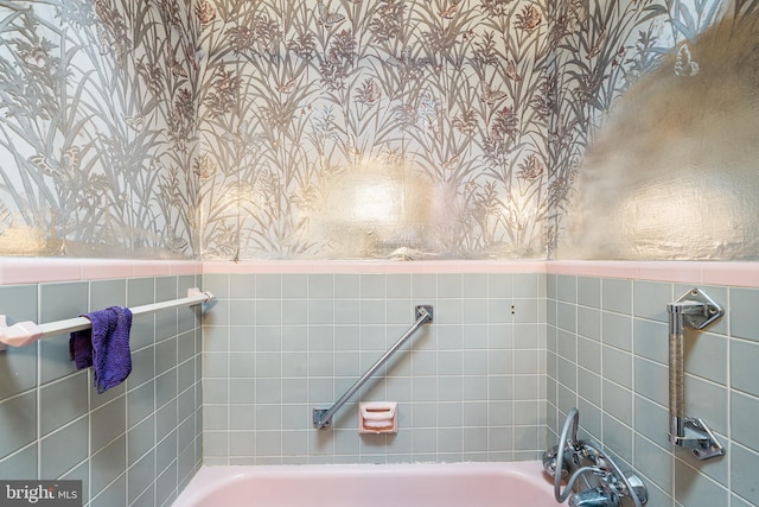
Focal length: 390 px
In this image, the depth of the metal wall bracket at x=678, y=422 is roughly 978 millimeters.
Looking through the camera, the purple towel at x=104, y=346 is about 974 millimeters away.
The estimated distance from the purple towel at x=104, y=346 to the metal wall bracket at x=678, y=422 is 1467 millimeters.
The surface at x=727, y=84 is at a depth of 965 millimeters.
Along the camera's viewing axis, the surface at x=703, y=96 is 1014 millimeters out.
